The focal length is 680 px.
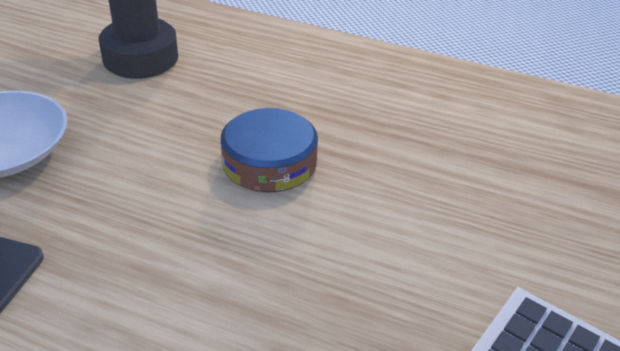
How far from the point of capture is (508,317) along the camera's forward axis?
473 millimetres

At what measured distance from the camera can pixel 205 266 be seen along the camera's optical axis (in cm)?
51.9

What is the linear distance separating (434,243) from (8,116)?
41.0cm

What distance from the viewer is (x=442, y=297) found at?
1.651 ft

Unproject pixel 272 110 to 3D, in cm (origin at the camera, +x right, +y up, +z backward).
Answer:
(-3.4, 5.9, -61.9)

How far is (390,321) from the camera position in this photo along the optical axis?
19.08 inches

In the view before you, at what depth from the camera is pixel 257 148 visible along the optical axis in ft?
1.89

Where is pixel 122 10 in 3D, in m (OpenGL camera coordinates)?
(-0.187, 0.165, -0.684)

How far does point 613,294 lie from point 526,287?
0.213 feet

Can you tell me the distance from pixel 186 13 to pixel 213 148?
0.27 metres

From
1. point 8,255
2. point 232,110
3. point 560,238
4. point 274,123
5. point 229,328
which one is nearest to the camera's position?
point 229,328

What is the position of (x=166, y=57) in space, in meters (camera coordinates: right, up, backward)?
(-0.151, 0.124, -0.717)

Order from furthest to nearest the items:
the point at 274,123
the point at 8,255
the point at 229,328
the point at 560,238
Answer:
the point at 274,123 → the point at 560,238 → the point at 8,255 → the point at 229,328

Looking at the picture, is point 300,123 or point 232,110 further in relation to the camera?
point 232,110

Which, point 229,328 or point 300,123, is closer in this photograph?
point 229,328

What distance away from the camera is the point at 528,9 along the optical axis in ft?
7.98

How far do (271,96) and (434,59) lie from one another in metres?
0.20

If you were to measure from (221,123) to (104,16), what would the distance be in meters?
0.27

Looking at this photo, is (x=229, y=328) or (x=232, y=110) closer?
(x=229, y=328)

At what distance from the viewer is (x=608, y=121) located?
2.248 feet

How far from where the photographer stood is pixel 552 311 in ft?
1.56

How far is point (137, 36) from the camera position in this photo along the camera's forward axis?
0.70 m

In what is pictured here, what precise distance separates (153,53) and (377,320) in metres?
0.38
